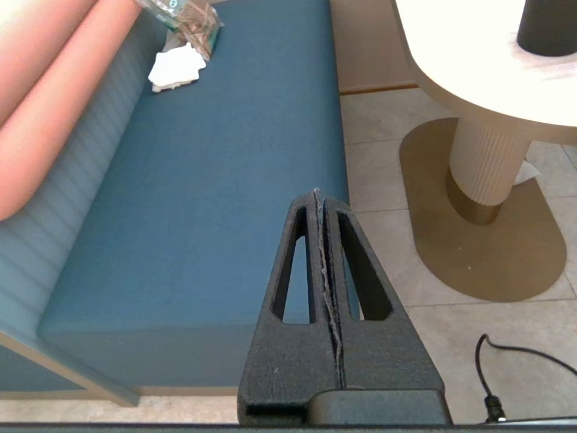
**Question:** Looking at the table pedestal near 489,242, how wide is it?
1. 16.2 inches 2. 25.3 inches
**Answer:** 1

